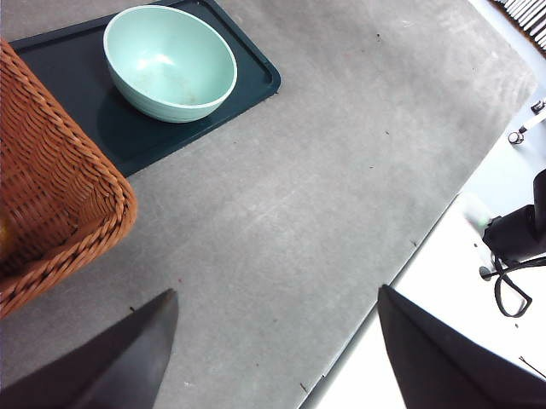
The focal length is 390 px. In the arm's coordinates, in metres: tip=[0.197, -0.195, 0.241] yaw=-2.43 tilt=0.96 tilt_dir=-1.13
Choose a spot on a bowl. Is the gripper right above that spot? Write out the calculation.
Bowl: at (173, 67)
Going straight down, the gripper lands at: (180, 384)
Gap right in the picture: about -0.049 m
Gap up in the picture: about 0.306 m
Picture right, in the arm's axes = (cos(yaw), sin(yaw)) = (cos(-2.43), sin(-2.43)) = (-0.757, -0.653)
Picture up, in the arm's axes = (-sin(yaw), cos(yaw)) = (0.653, -0.757)
Move = gap right * picture right + gap up * picture up = -0.049 * (-0.757, -0.653) + 0.306 * (0.653, -0.757) = (0.237, -0.200) m
Goal = tip + move = (0.197, -0.195) + (0.237, -0.200) = (0.434, -0.395) m
Length of the move = sqrt(0.237^2 + (-0.200)^2) = 0.310 m
Lined up (within 0.02 m)? 0.310 >= 0.02, so no
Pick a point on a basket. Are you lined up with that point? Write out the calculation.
Basket: at (69, 204)
Going straight down, the gripper lands at: (180, 384)
Gap right in the picture: about -0.105 m
Gap up in the picture: about 0.122 m
Picture right, in the arm's axes = (cos(yaw), sin(yaw)) = (cos(-2.43), sin(-2.43)) = (-0.757, -0.653)
Picture up, in the arm's axes = (-sin(yaw), cos(yaw)) = (0.653, -0.757)
Move = gap right * picture right + gap up * picture up = -0.105 * (-0.757, -0.653) + 0.122 * (0.653, -0.757) = (0.159, -0.024) m
Goal = tip + move = (0.197, -0.195) + (0.159, -0.024) = (0.356, -0.219) m
Length of the move = sqrt(0.159^2 + (-0.024)^2) = 0.161 m
Lined up (within 0.02 m)? 0.161 >= 0.02, so no
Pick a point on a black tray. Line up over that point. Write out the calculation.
Black tray: at (65, 57)
Going straight down, the gripper lands at: (180, 384)
Gap right in the picture: about -0.148 m
Gap up in the picture: about 0.281 m
Picture right, in the arm's axes = (cos(yaw), sin(yaw)) = (cos(-2.43), sin(-2.43)) = (-0.757, -0.653)
Picture up, in the arm's axes = (-sin(yaw), cos(yaw)) = (0.653, -0.757)
Move = gap right * picture right + gap up * picture up = -0.148 * (-0.757, -0.653) + 0.281 * (0.653, -0.757) = (0.296, -0.116) m
Goal = tip + move = (0.197, -0.195) + (0.296, -0.116) = (0.493, -0.311) m
Length of the move = sqrt(0.296^2 + (-0.116)^2) = 0.318 m
Lined up to begin with (within 0.02 m)? 0.318 >= 0.02, so no
